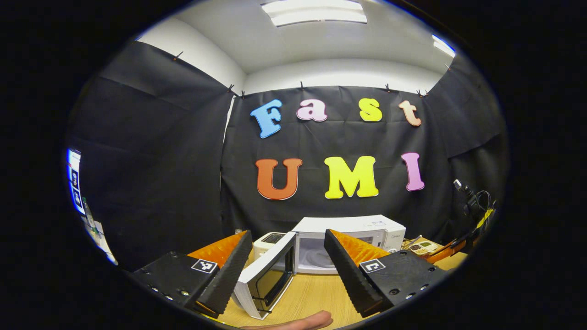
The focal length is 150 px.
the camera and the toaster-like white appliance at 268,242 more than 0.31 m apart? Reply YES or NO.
YES
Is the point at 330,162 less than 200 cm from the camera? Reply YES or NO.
YES
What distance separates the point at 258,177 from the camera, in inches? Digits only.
38.1
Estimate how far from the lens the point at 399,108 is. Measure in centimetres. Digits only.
88.9
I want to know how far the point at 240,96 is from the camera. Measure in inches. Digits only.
47.2
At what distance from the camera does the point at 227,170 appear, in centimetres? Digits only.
97.5
